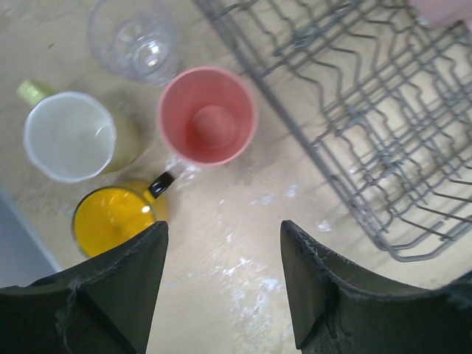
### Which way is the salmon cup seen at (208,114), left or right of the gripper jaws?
Left

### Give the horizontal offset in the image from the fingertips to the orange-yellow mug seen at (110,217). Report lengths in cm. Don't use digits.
Left sixteen centimetres

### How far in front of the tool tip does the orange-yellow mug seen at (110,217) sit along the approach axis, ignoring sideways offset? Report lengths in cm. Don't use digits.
Fourteen centimetres

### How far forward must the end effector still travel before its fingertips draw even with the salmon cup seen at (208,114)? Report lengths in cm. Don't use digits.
Twenty-four centimetres

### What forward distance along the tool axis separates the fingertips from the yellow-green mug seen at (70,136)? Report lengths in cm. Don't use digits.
Seventeen centimetres

